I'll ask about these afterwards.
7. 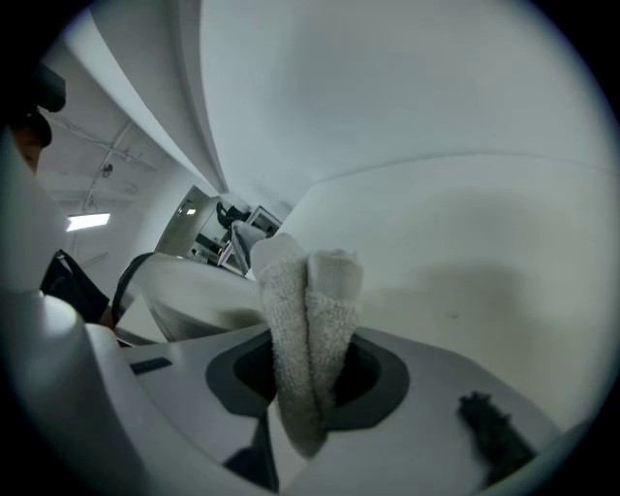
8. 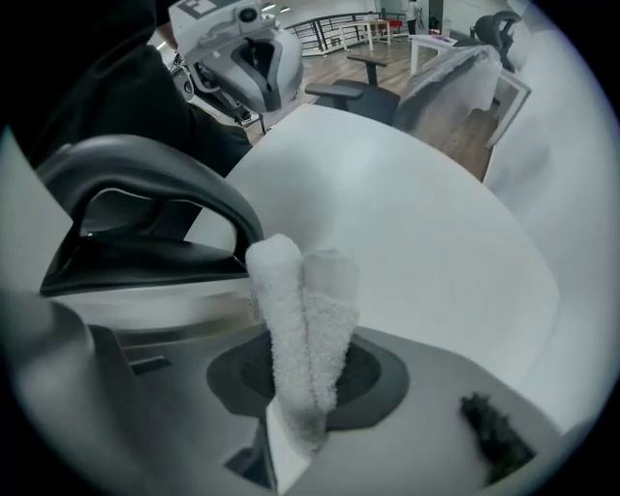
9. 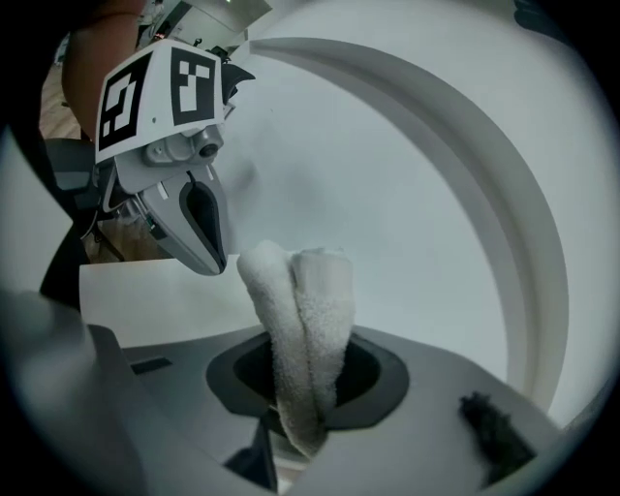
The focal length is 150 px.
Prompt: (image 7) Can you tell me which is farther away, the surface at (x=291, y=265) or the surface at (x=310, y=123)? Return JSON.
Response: {"answer": "surface at (x=310, y=123)"}

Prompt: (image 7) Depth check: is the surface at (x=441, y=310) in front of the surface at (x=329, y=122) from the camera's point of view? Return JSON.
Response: {"answer": true}

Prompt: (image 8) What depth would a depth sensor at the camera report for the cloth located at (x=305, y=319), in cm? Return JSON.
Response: {"answer_cm": 7.5}

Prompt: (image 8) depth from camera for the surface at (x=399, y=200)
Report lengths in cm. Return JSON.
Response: {"answer_cm": 13.9}

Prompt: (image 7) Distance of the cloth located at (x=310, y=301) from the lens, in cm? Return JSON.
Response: {"answer_cm": 7.2}

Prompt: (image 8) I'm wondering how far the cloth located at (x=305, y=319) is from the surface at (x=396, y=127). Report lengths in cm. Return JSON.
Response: {"answer_cm": 78.4}

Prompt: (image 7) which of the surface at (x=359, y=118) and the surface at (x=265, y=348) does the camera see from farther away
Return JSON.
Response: {"answer": "surface at (x=359, y=118)"}

